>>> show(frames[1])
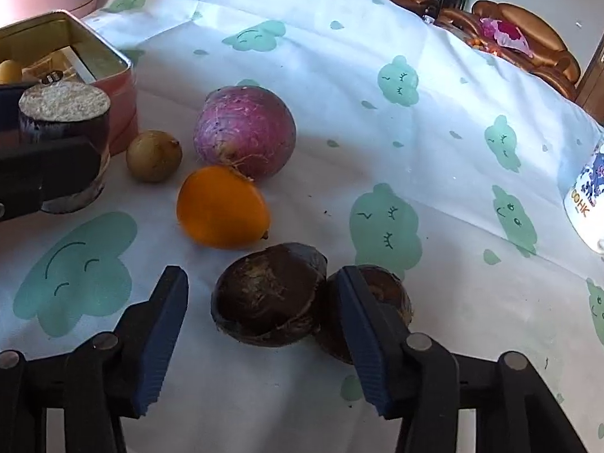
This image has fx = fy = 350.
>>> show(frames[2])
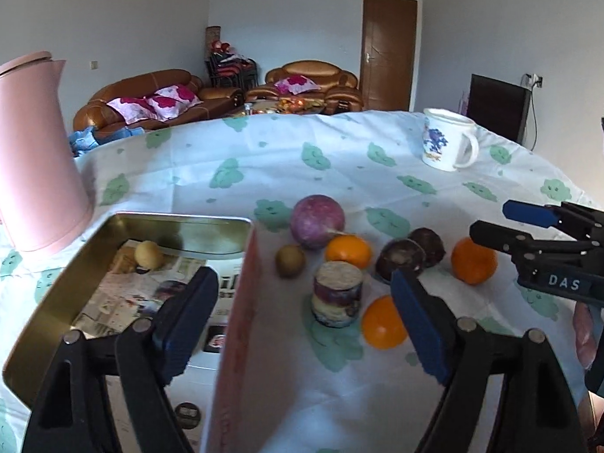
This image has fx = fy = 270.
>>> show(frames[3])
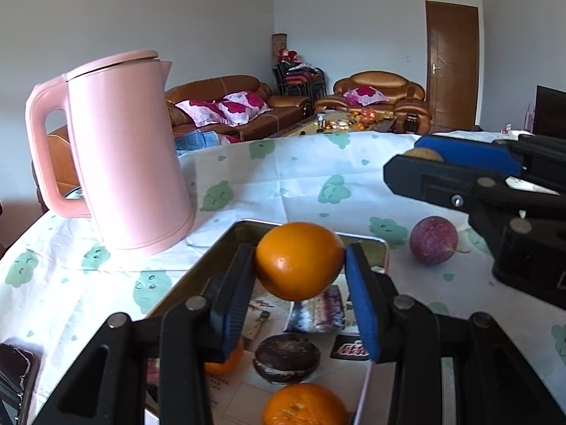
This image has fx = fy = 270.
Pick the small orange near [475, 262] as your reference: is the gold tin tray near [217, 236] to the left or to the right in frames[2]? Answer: left
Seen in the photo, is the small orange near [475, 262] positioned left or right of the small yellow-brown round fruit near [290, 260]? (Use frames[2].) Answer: right
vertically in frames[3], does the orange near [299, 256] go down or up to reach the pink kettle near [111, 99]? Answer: up
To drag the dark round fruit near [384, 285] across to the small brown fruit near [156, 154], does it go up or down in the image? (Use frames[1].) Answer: up
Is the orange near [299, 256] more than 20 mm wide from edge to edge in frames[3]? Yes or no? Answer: Yes.
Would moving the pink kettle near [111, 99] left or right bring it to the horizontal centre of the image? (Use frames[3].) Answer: right
